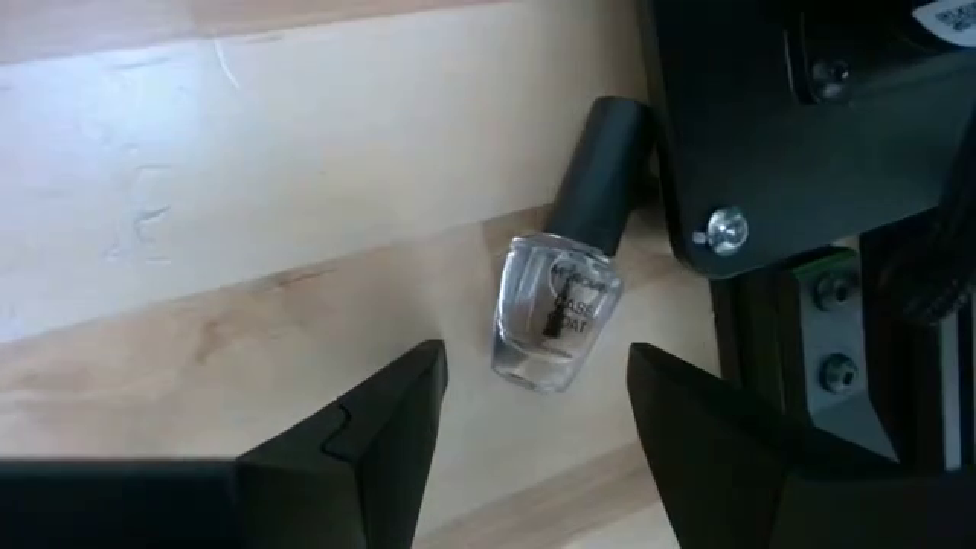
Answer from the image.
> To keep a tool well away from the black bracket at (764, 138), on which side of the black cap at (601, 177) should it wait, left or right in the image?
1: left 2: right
1
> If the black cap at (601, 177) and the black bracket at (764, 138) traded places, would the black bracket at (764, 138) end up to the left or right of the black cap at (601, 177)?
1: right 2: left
2
